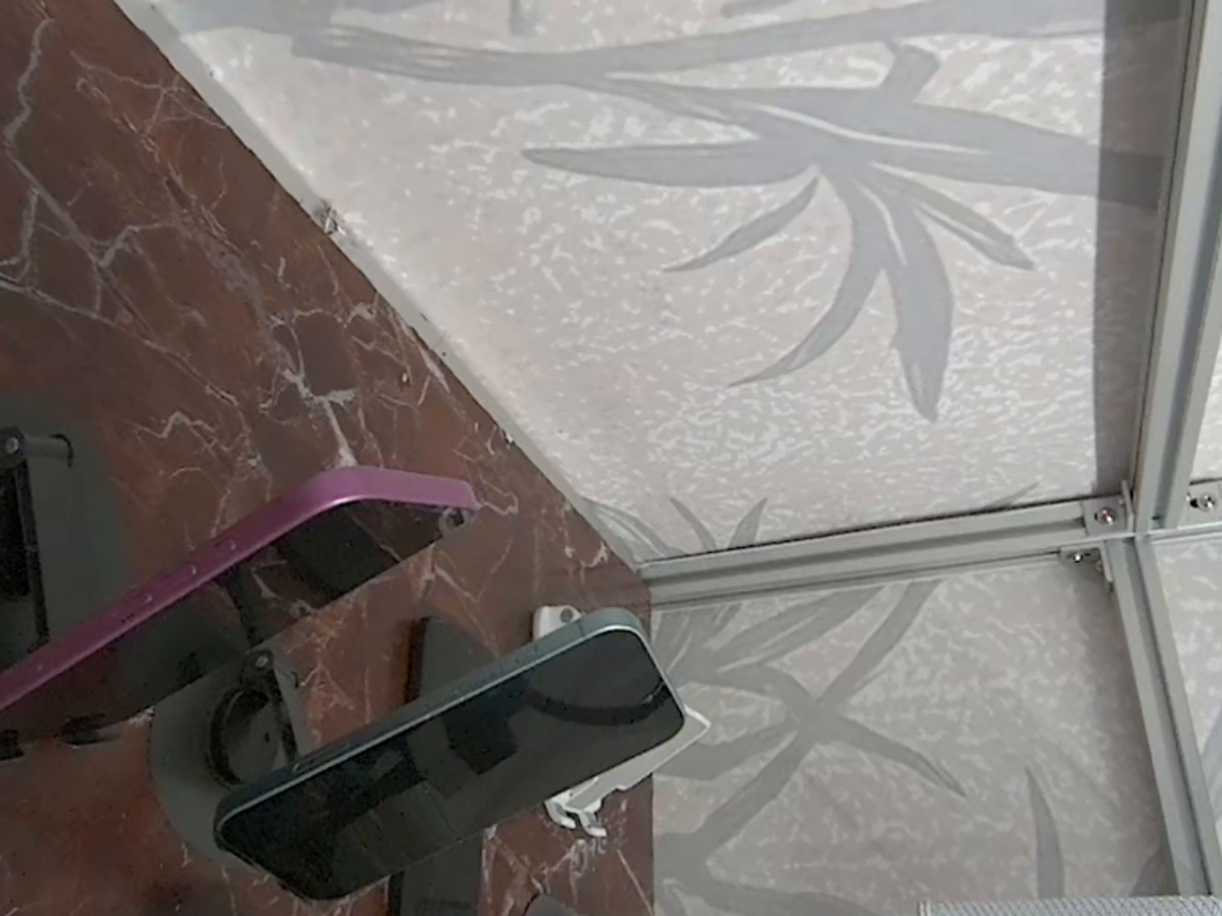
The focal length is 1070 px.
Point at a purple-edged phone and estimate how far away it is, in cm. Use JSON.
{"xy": [343, 525], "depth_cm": 24.9}
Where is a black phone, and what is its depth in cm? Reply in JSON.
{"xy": [565, 710], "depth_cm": 33.9}
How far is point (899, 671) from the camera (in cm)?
84.2
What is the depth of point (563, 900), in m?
0.648
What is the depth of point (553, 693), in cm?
33.1
